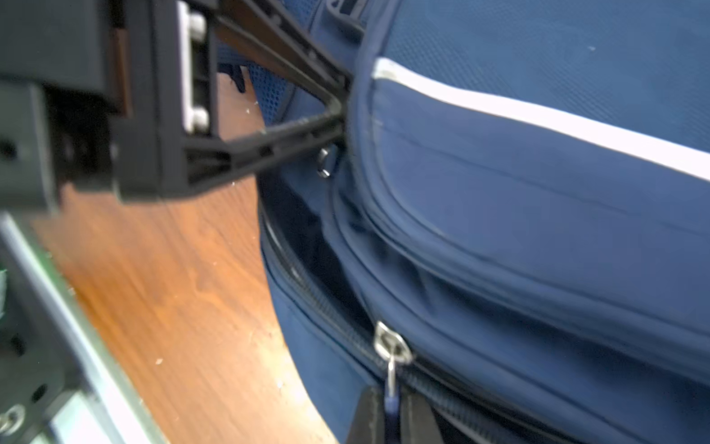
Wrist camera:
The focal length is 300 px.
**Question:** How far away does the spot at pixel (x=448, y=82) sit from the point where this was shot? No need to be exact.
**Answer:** 12 cm

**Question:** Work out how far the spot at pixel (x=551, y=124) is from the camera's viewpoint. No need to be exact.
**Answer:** 11 cm

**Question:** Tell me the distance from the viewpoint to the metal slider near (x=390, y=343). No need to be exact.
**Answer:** 11 cm

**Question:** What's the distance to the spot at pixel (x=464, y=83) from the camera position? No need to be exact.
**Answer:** 12 cm

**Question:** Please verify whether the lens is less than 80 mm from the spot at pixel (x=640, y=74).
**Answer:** no

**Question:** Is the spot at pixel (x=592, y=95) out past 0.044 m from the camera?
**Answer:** yes

